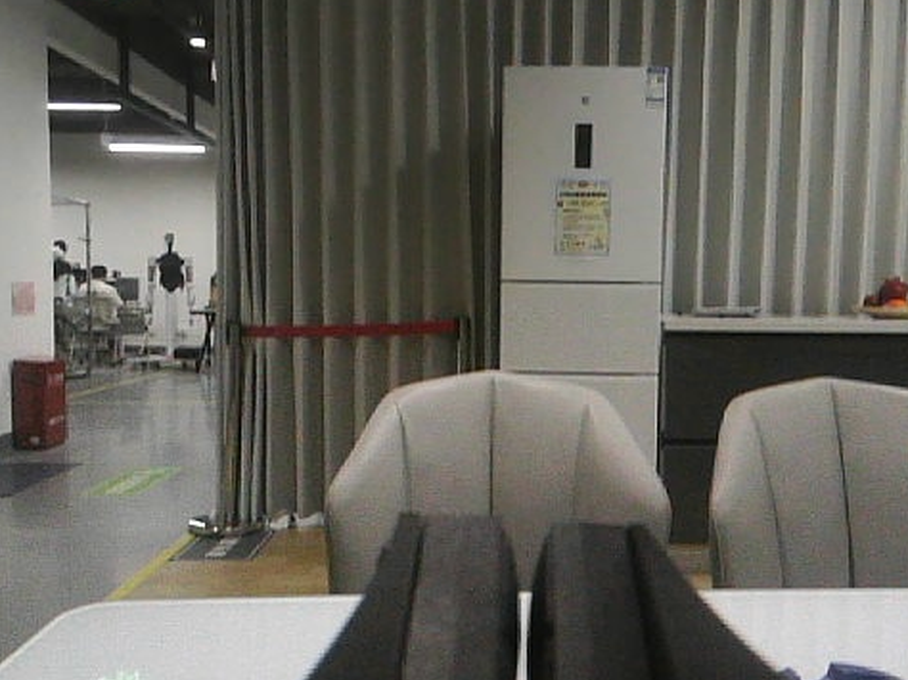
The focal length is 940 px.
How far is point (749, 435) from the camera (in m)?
1.357
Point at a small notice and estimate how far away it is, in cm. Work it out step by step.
Location: (581, 204)
Edge pixels: (582, 179), (582, 255)
Apparent size = 255 − 179 = 76 px
Actual size ≈ 26.1 cm
Distance from the camera = focal length × actual size / apparent size = 940 × 26.1 / 76 = 322.8 cm
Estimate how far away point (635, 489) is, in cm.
130.3
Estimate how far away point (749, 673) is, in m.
0.084
